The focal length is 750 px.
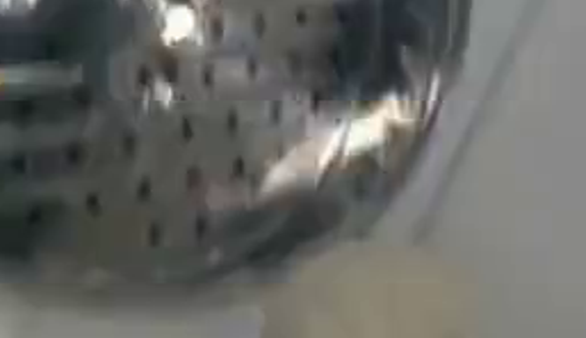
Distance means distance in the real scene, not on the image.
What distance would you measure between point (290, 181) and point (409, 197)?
0.789 feet

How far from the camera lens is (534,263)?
63.6 cm

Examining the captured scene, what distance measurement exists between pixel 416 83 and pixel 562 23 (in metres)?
0.373

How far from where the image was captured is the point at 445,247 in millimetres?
595

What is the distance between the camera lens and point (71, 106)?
1.107 feet

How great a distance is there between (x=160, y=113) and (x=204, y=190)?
4.3 centimetres

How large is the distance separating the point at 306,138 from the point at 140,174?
88 mm

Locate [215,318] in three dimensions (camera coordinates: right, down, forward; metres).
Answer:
(-0.053, 0.104, 0.519)

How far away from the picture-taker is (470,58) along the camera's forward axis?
639mm

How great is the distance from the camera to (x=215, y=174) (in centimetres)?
37.0

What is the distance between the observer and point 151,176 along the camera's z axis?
354mm

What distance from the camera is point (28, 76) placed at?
1.079 ft

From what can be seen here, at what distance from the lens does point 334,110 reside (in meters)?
0.388

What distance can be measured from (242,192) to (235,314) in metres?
0.176

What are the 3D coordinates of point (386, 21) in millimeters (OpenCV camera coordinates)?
(47, -73, 372)

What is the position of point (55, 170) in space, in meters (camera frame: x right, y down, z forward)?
(-0.104, 0.001, 0.334)

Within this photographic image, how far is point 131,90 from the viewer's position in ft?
1.146
